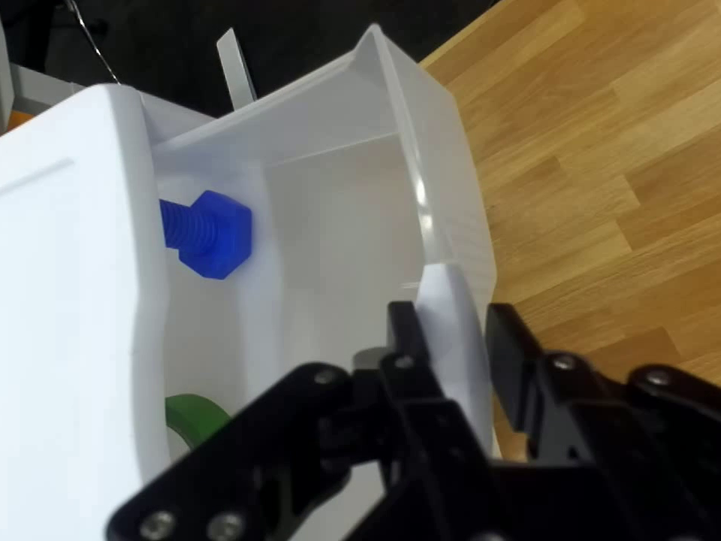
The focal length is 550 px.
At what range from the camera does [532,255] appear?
44.0cm

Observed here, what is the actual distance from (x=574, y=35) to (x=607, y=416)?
40.8cm

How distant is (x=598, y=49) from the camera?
0.419 m

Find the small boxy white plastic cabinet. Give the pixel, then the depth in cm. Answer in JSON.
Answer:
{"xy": [10, 323], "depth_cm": 25.5}

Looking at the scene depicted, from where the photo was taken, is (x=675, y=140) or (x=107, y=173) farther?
(x=675, y=140)

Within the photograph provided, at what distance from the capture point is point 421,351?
13.5 cm

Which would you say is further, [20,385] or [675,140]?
[675,140]

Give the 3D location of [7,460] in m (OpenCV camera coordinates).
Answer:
(-0.162, 0.087, 0.251)

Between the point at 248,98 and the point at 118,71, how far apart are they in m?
0.807

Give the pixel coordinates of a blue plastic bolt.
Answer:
(216,234)

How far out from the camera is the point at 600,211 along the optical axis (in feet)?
1.356

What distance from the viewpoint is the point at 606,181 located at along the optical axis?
1.351 ft

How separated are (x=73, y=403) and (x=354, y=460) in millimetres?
162

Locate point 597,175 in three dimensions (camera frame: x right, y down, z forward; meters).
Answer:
(0.178, -0.071, 0.415)

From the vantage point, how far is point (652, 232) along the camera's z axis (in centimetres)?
39.4

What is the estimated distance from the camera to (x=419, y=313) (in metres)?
0.168

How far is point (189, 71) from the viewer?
190.3 centimetres

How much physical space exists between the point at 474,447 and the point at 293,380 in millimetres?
43

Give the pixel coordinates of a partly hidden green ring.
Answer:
(196, 415)

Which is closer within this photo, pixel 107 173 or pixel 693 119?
pixel 107 173
